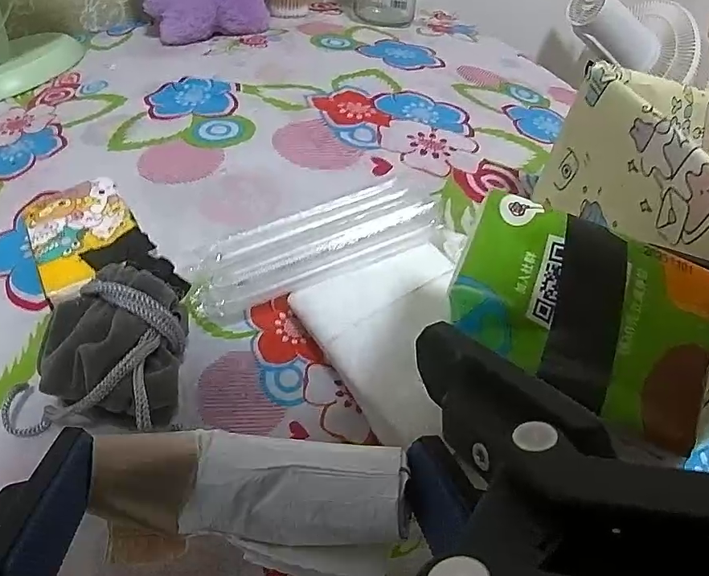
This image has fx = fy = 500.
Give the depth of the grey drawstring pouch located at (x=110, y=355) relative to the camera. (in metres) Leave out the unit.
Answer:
0.143
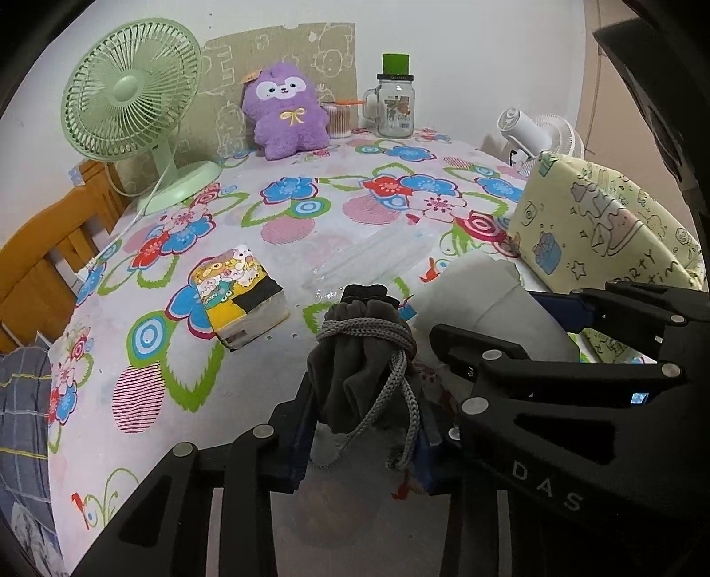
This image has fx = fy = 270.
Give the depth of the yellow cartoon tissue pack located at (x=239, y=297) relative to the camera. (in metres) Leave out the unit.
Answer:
0.164
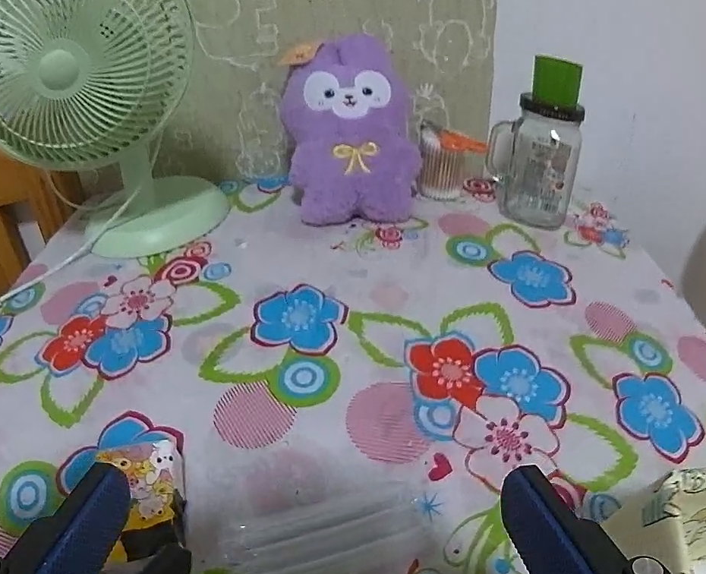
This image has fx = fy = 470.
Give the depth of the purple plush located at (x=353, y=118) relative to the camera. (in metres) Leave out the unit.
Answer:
0.463
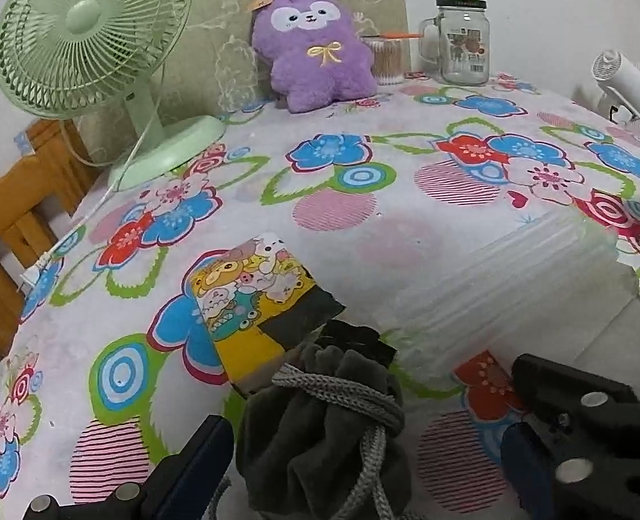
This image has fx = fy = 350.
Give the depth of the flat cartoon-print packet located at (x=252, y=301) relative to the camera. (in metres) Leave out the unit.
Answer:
0.144
